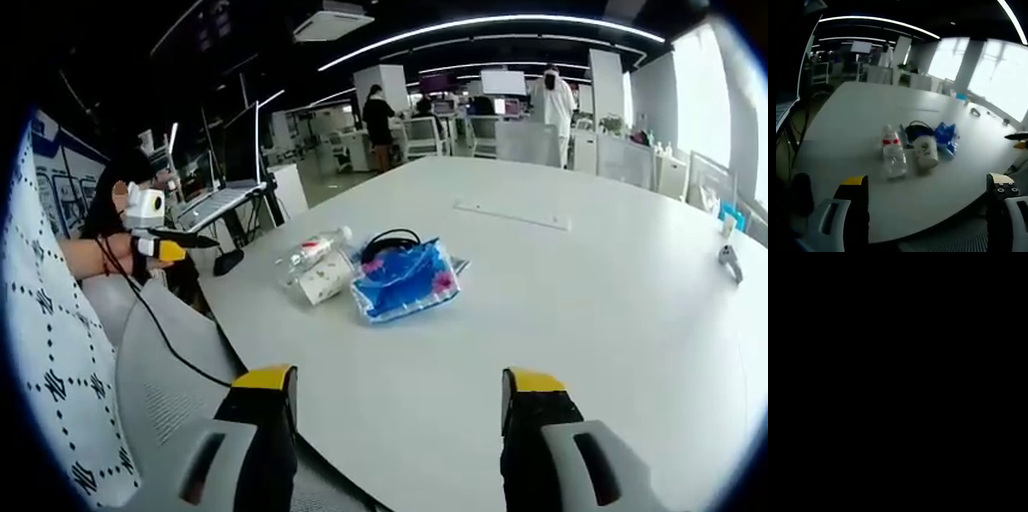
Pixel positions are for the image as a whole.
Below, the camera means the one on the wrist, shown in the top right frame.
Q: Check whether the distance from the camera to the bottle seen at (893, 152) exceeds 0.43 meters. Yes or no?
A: No.
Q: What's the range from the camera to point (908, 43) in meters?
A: 4.62 meters.
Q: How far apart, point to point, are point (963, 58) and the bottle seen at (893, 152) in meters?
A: 3.69 meters.
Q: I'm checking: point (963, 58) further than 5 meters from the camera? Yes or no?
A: No.
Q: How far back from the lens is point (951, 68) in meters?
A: 3.10 meters.
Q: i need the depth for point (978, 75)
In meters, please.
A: 2.22 meters.
